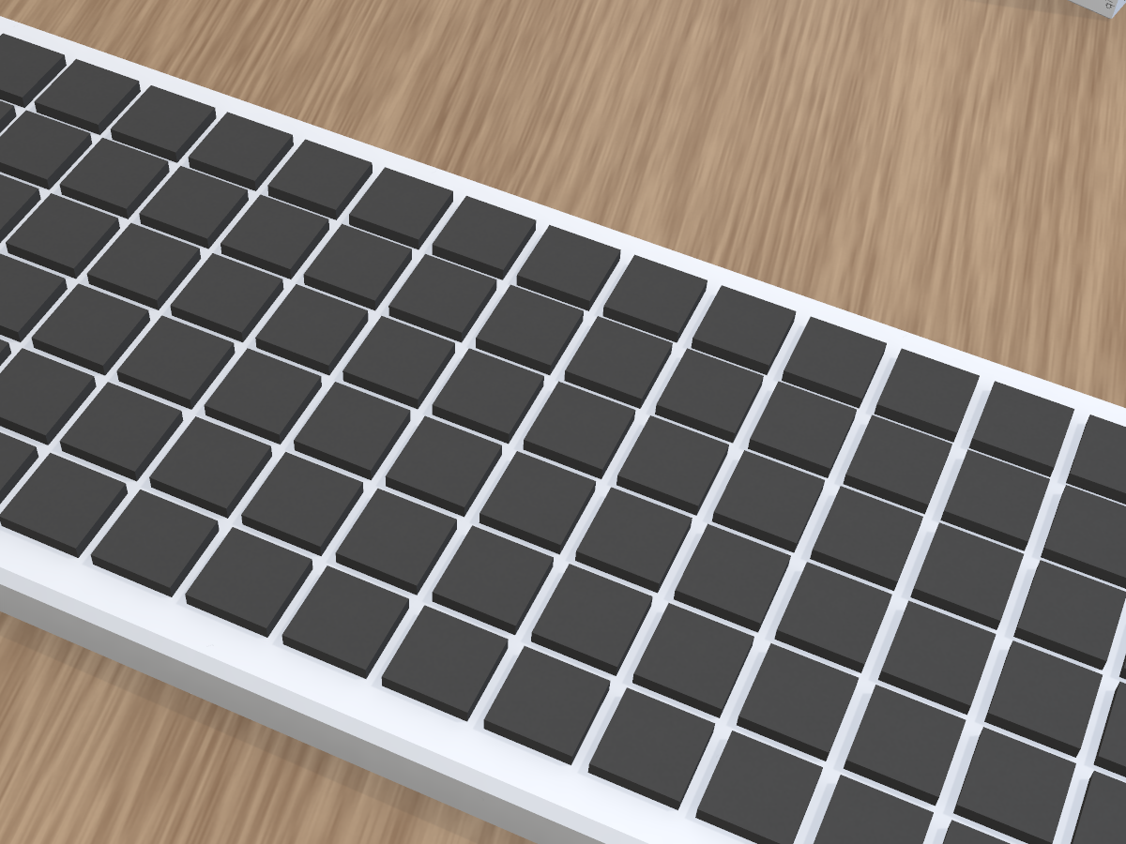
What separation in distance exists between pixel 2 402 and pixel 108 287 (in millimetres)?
35

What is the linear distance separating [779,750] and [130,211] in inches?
6.87

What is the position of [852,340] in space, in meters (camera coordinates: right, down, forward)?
(0.057, -0.016, 0.364)

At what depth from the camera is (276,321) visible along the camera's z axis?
36.0cm

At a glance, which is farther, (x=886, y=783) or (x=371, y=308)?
(x=371, y=308)

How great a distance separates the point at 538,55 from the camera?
0.441m

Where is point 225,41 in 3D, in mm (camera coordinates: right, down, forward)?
(-80, -90, 438)

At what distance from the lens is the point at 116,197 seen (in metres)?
0.379

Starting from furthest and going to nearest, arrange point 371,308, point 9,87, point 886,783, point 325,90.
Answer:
point 325,90
point 9,87
point 371,308
point 886,783

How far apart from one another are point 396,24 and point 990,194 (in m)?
0.146

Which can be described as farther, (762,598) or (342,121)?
(342,121)

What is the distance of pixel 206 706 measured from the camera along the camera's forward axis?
0.324 metres

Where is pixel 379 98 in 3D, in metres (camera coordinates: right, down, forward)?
(-0.042, -0.075, 0.428)

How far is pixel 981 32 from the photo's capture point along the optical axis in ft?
1.494

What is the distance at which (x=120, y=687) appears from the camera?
32.6cm

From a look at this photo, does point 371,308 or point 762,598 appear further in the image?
point 371,308

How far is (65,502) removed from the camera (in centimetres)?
33.0

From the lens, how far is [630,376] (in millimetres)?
355

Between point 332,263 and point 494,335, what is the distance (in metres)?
0.038

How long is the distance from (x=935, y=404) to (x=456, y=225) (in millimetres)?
103

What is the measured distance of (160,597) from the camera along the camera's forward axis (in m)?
0.321

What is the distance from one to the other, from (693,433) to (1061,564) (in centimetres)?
7.1

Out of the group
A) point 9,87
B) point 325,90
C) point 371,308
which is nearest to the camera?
point 371,308
